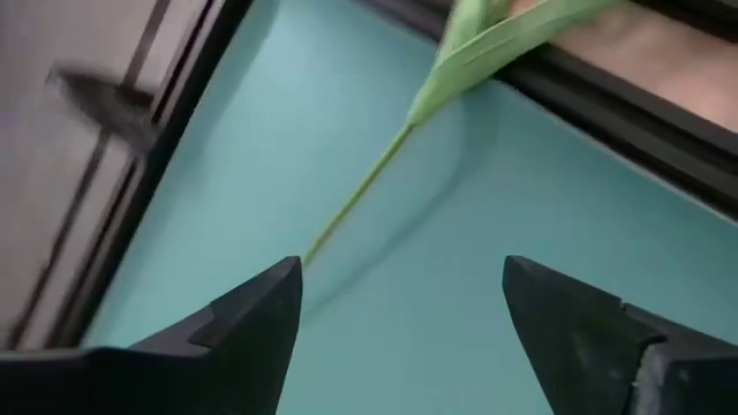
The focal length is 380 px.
Prompt: What distance is the leaf at x=359, y=196 from the camera at (centimetres)? Digits only.
Response: 21.9

Prompt: Tell me the sideways distance I'd have to cover to line up with the leaf at x=359, y=196. (in centimetres) Digits only. Positive means right.
Response: -2.1

